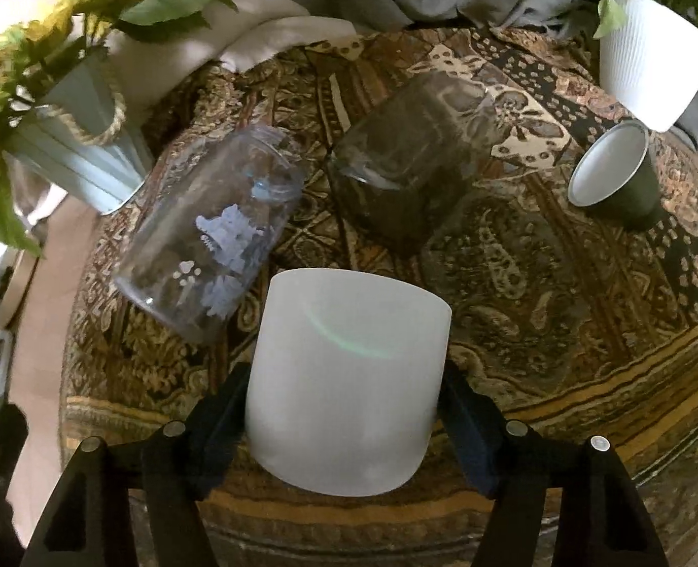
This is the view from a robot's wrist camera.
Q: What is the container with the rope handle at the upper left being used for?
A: It is being used as a planter or vase to hold leafy stems and flowers.
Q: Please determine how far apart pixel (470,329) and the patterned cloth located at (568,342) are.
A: 5.6 centimeters.
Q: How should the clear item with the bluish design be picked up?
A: Grip it gently and steadily around its sides, since it looks like it could be glass and may break or slip.
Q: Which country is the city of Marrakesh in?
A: Morocco
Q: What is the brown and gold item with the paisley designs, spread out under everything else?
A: A patterned cloth
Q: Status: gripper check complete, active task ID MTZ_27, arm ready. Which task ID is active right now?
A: The active task ID is MTZ_27.
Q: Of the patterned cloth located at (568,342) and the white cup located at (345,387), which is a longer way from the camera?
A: The patterned cloth.
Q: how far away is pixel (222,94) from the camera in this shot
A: 33.0 centimeters.
